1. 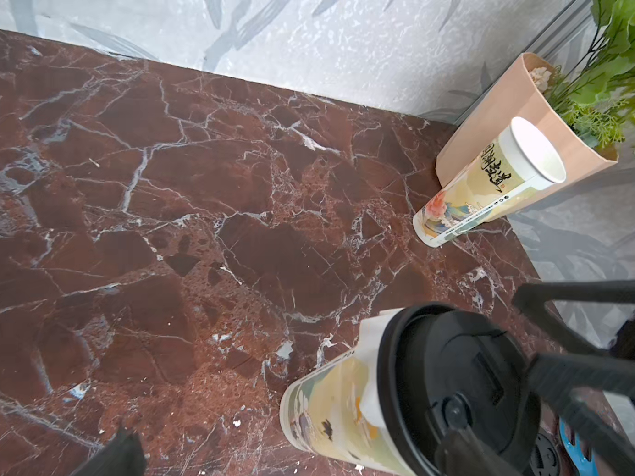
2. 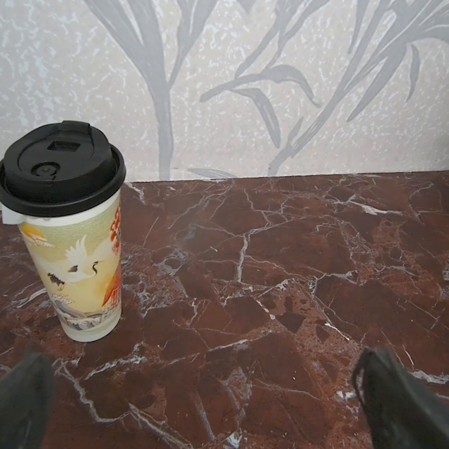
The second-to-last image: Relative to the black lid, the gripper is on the left.
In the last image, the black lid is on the left.
